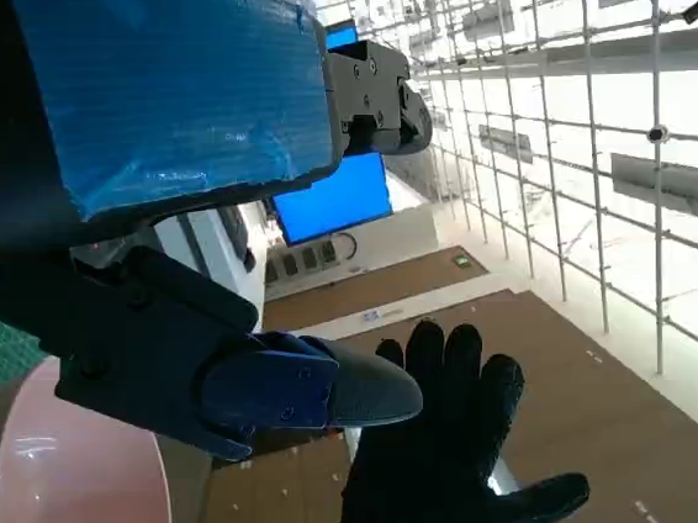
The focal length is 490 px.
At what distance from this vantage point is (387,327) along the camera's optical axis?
12.182ft

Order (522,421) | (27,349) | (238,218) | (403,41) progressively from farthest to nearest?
(403,41)
(522,421)
(238,218)
(27,349)

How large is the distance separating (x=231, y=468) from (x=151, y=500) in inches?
96.75

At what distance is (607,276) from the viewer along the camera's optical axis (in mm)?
3322

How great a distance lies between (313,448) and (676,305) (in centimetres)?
222.0

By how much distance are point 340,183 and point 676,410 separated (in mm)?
2009

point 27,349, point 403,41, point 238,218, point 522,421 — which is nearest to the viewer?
point 27,349

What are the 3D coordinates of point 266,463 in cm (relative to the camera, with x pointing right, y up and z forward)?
(-44.2, -108.7, 258.5)

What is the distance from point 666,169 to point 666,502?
1.67m

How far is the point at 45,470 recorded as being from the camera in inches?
13.95

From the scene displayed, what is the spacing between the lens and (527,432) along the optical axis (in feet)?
7.68

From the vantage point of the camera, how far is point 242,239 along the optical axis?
1.33m

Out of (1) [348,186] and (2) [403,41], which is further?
(2) [403,41]

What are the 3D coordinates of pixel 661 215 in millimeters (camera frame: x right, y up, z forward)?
(1761, 260, 2726)

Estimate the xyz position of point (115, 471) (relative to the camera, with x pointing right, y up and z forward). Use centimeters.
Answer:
(-18.6, -16.8, 37.8)

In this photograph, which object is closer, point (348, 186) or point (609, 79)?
point (348, 186)

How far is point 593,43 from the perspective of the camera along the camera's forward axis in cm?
281.6

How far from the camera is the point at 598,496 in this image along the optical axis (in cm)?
193.9

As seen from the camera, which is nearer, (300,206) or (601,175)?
(300,206)

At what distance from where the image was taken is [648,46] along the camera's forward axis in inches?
96.49

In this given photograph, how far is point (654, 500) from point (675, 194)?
1.57 metres

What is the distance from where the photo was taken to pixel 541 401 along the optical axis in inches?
98.63

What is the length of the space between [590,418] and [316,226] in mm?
1769
